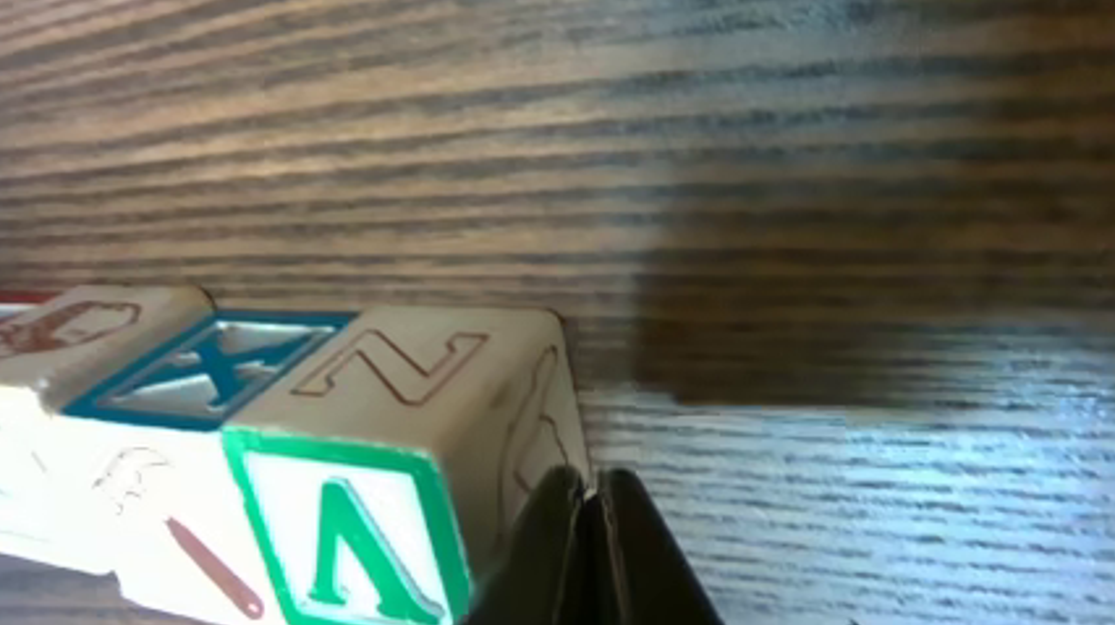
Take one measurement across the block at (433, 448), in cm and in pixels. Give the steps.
Real size ≈ 4.4 cm
Edge pixels: (274, 581), (562, 342)
Size in the image = √((562 − 274)² + (581 − 342)²) = 374 px
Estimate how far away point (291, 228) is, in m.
0.121
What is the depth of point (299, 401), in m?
0.097
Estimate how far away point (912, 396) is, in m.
0.095
